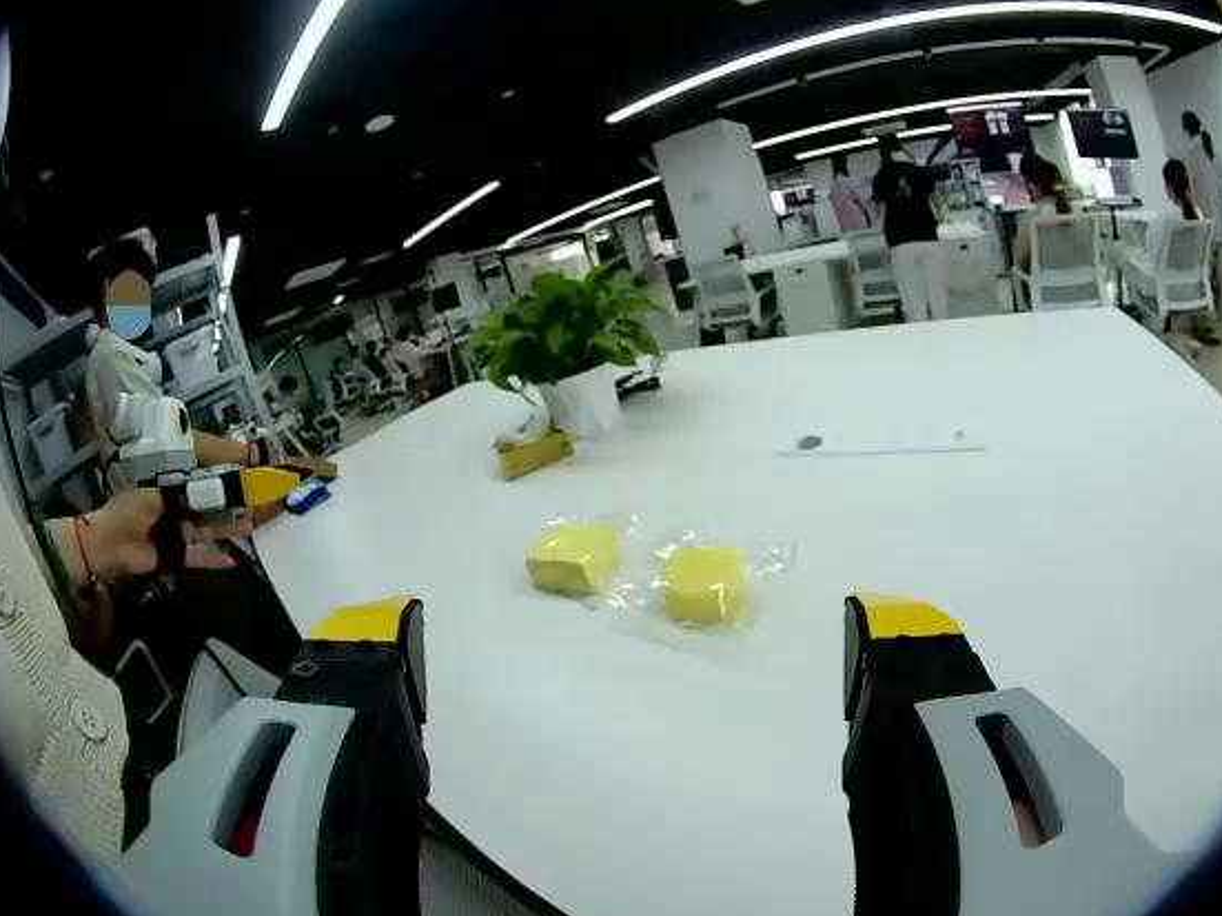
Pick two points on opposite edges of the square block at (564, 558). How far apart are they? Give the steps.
Physical size ≈ 10.3 cm
Edges: (526, 558), (622, 558)
Size in the image = 622 - 526 = 96 px
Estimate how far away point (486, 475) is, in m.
0.873
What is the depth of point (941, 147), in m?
4.232
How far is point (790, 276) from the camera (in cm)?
306.7
